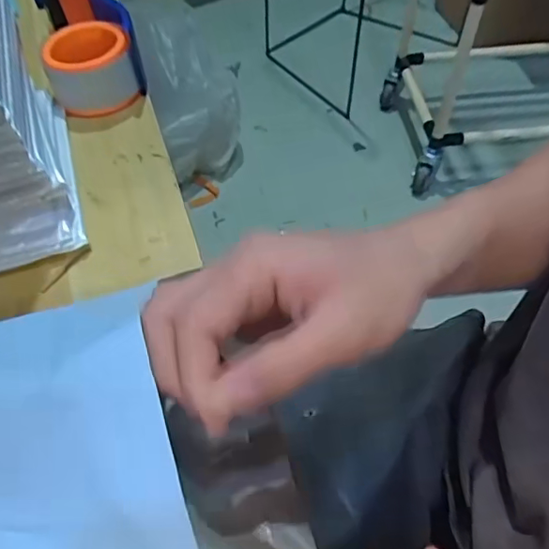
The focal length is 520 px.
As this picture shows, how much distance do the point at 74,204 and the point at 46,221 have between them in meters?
0.03

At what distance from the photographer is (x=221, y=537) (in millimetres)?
221

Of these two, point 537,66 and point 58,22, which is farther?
point 537,66

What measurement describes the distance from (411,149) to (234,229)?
64.4 cm

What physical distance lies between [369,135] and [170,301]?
1.53 metres

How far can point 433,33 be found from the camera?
6.353 feet

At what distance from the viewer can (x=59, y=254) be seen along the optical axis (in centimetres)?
35.4

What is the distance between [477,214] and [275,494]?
178mm

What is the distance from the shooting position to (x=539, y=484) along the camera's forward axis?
0.31 meters

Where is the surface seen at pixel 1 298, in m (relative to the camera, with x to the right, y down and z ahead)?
(-0.179, 0.016, 0.336)

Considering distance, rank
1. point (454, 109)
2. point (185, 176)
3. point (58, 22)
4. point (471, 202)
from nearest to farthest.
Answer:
point (471, 202), point (58, 22), point (185, 176), point (454, 109)

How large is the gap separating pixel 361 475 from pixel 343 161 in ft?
4.38

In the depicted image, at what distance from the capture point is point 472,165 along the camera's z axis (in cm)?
153.5

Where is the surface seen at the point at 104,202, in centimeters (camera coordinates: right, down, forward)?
(-12.8, -5.4, 39.3)

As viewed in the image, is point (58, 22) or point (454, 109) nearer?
point (58, 22)

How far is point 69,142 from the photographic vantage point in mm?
428

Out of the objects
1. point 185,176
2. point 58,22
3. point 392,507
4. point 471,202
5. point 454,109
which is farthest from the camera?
point 454,109

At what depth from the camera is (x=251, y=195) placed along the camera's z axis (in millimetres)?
1549

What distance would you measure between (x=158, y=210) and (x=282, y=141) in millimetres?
1285

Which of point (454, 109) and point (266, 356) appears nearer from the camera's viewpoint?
point (266, 356)

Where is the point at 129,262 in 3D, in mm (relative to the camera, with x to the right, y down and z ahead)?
(-99, -8, 356)

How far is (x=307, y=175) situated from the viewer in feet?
5.29

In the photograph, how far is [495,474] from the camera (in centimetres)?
35.5
